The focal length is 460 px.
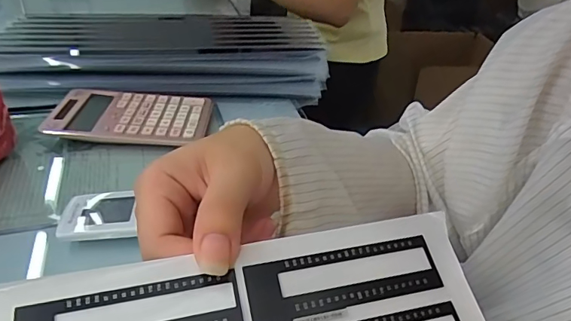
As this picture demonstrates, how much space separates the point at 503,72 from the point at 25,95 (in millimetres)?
563

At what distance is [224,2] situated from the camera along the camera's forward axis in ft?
3.819

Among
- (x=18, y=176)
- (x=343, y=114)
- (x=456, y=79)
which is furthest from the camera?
(x=456, y=79)

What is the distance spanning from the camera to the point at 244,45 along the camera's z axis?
2.909ft

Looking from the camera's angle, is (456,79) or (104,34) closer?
(104,34)

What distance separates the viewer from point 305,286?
0.200 m

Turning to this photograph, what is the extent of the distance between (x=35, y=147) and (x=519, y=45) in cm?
48.1

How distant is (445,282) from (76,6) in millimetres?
2332

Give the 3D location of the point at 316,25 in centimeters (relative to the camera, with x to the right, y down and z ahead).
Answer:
(6.6, -28.9, 99.1)

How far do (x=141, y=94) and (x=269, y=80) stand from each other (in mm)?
163

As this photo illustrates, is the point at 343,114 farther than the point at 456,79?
No

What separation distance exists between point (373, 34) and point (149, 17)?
0.530 m

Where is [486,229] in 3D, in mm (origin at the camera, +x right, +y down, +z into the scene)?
(140, 48, 322)

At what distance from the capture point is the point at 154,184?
0.737 ft

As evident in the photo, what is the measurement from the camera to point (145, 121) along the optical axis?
521 millimetres

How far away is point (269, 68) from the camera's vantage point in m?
0.613

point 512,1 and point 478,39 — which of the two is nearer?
point 478,39

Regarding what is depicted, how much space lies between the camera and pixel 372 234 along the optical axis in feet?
0.715

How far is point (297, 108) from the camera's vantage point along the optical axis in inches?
23.48

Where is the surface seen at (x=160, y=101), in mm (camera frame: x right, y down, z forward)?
(-153, -72, 565)

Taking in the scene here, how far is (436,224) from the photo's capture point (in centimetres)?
22.5

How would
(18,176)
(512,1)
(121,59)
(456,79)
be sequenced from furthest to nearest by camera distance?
(512,1), (456,79), (121,59), (18,176)
